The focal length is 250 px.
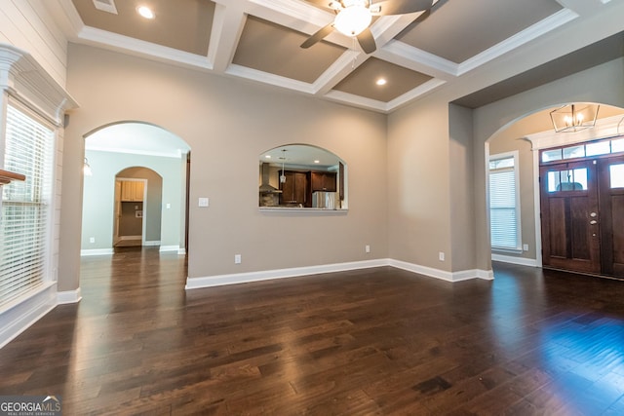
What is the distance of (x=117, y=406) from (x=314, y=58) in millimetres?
3762

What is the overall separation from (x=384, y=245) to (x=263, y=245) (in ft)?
7.87

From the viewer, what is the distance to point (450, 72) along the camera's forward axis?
3.51 m

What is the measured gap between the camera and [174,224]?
7.00 meters

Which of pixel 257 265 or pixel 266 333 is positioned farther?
pixel 257 265

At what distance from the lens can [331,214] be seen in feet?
14.5

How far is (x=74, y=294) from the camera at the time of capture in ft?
9.36

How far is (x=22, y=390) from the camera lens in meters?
1.43

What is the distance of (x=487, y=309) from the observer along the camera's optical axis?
2.69 metres

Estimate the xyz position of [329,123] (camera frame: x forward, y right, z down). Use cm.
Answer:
(440, 30, -149)

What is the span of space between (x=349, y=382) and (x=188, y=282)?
2627 millimetres

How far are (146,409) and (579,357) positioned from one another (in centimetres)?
281

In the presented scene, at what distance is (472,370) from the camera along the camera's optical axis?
164 cm

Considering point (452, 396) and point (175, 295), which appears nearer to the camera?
point (452, 396)

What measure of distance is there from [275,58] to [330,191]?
627 cm

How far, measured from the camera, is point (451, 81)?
3.70 metres

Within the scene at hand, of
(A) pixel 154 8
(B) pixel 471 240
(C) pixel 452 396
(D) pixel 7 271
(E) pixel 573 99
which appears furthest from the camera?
(B) pixel 471 240

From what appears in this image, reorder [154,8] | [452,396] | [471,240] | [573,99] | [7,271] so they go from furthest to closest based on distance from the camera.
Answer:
[471,240], [573,99], [154,8], [7,271], [452,396]

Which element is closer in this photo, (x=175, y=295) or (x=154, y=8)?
(x=154, y=8)

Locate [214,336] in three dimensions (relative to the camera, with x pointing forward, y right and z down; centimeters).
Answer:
(208, -81, 107)

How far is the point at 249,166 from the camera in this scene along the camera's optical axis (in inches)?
148

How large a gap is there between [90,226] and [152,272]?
357 centimetres

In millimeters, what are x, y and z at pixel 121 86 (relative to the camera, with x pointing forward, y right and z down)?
(3064, -2331, -1490)
